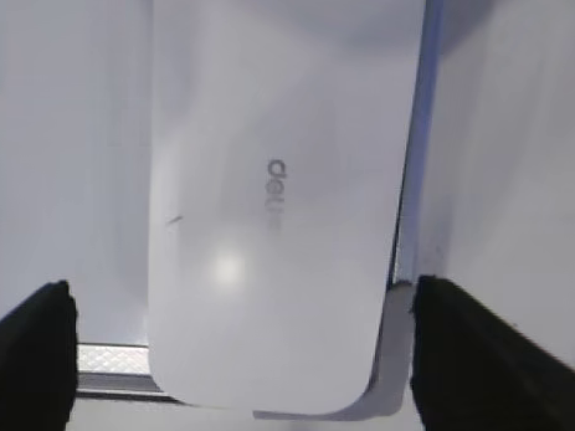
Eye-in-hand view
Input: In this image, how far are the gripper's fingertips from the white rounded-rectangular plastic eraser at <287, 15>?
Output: The white rounded-rectangular plastic eraser at <287, 15> is 2.7 in away.
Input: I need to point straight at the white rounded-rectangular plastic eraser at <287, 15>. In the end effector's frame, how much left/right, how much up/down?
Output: To line the gripper up with the white rounded-rectangular plastic eraser at <287, 15> in its own frame, it should move 0.5 in to the right and 2.0 in up.
